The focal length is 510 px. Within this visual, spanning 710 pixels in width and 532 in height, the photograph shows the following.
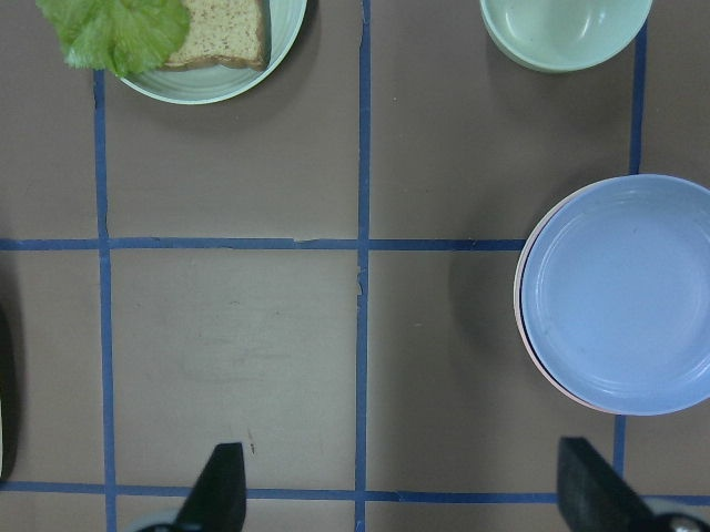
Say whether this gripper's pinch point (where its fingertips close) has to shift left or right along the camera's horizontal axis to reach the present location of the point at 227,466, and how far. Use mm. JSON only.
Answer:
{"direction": "left", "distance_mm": 46}

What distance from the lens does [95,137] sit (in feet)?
1.550

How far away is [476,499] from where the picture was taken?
48.7 cm

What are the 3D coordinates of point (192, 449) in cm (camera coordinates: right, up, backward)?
(-16.0, -17.7, -49.1)

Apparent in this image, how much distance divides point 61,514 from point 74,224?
0.285 meters

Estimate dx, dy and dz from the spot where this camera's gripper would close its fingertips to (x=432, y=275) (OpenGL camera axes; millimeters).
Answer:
(55, 49, -312)

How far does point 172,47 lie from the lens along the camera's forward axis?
43.8 cm

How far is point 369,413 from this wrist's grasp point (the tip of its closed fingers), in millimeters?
334

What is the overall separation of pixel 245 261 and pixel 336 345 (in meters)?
0.116

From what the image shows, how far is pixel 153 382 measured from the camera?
19.19 inches

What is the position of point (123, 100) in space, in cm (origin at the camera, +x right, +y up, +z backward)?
(-21.6, 15.1, -46.9)

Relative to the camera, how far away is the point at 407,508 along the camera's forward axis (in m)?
0.490

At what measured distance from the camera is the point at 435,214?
1.535 feet

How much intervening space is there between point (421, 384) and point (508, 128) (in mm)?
247

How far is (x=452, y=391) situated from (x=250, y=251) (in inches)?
9.04

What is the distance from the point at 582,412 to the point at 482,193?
0.225 meters

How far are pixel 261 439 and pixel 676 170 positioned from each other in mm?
454

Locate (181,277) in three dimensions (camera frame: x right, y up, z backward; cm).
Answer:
(-16.7, -1.2, -48.0)

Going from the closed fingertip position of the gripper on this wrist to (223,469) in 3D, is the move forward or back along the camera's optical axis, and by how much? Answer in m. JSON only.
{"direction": "back", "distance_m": 0.031}

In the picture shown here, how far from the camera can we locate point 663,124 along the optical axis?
45.5 centimetres

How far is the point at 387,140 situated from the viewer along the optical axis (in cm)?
46.4

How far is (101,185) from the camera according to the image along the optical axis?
1.560ft
